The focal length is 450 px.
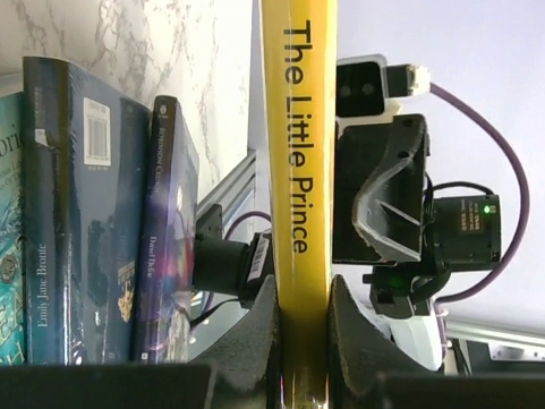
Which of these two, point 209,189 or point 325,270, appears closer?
point 325,270

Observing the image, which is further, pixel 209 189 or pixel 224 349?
pixel 209 189

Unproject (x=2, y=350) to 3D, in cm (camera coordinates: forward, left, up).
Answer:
(19.3, 11.4, -6.2)

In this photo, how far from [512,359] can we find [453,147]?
514mm

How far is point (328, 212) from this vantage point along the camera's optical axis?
0.105 metres

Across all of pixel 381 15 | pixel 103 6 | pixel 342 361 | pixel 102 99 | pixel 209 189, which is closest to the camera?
pixel 342 361

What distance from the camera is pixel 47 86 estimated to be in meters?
0.202

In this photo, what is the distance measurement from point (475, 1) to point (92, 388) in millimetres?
720

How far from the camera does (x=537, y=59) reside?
0.622m

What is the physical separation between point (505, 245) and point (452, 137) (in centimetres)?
22.3

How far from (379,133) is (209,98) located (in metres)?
0.275

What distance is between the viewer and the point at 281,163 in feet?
0.326

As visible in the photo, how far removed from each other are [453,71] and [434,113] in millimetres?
68

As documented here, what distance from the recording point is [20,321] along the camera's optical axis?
20.7 centimetres

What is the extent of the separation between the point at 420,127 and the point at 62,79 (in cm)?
20.7

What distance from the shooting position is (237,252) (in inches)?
19.34

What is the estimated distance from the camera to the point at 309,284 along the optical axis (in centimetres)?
11.0

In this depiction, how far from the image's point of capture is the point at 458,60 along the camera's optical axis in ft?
2.132

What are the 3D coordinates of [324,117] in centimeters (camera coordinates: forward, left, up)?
(9.5, -1.1, 1.8)

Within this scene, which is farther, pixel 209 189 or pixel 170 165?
pixel 209 189

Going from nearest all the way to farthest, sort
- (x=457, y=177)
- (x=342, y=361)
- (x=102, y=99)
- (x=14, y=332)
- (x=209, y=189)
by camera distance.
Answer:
(x=342, y=361) < (x=14, y=332) < (x=102, y=99) < (x=209, y=189) < (x=457, y=177)

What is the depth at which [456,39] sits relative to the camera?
640 mm

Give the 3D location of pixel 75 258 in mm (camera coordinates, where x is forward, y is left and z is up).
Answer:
(218, 94, -26)
